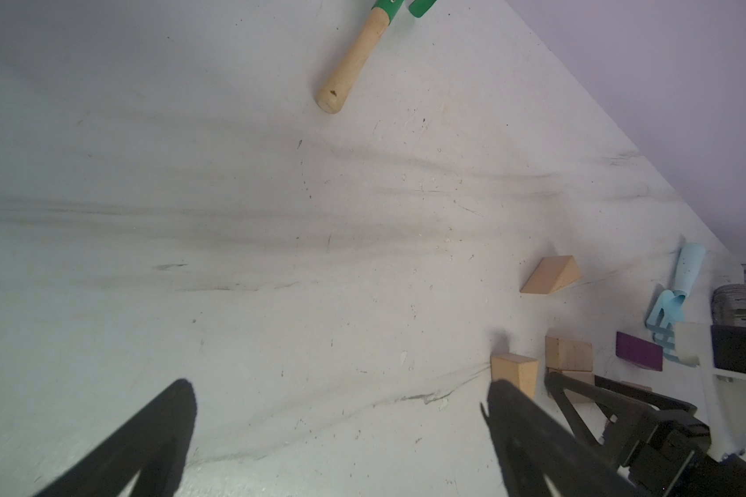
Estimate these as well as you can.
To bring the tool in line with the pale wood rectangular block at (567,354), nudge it right.
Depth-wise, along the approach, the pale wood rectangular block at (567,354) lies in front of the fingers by 15.6 cm.
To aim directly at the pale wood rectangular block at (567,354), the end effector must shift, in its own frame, down.
